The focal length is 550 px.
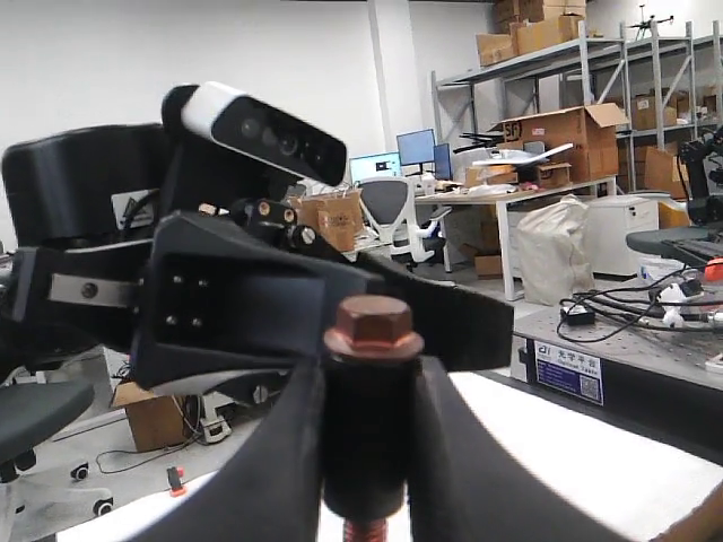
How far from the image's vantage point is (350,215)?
2.42 m

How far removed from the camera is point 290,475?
0.240 feet

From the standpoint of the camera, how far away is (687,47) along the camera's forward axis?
3.77 meters

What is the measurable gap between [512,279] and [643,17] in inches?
86.47

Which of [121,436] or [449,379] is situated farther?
[121,436]

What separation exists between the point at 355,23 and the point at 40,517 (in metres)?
3.56

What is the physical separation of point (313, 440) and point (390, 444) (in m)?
0.02

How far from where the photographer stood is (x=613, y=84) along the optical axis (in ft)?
12.67

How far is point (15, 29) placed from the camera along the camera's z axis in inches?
118.64

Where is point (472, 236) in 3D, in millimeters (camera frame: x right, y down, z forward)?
(744, -64, 3890)

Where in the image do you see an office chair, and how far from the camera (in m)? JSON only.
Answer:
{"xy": [390, 202], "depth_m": 3.350}

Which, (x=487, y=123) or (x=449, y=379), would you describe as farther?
(x=487, y=123)

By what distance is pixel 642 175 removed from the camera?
3.78m

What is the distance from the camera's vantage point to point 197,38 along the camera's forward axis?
352.0 cm

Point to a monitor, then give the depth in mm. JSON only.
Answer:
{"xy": [414, 147], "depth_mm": 4242}

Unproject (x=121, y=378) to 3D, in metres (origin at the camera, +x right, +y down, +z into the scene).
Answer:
(-1.024, 0.555, 2.312)

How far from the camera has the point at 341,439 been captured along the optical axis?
101 mm

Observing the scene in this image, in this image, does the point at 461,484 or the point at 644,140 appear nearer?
the point at 461,484

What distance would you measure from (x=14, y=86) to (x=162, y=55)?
2.707 ft
